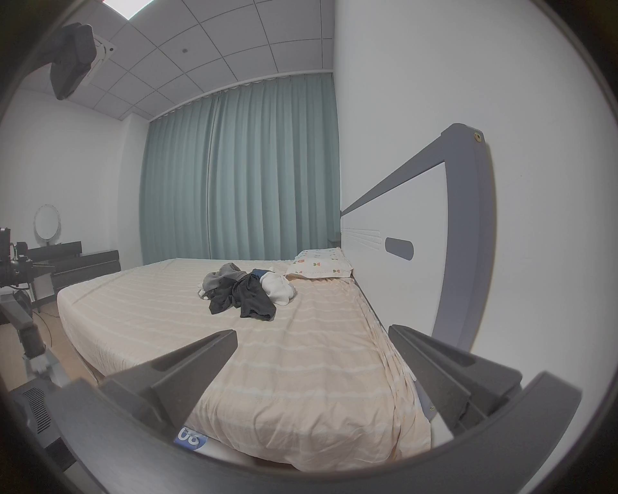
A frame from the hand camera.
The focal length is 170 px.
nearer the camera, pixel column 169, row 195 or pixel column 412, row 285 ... pixel column 412, row 285
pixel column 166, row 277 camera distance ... 39.4 inches
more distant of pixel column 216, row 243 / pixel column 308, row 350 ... pixel column 216, row 243
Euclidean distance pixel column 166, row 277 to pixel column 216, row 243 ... 43.3 inches
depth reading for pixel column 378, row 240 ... 20.2 inches
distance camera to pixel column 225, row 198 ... 77.6 inches
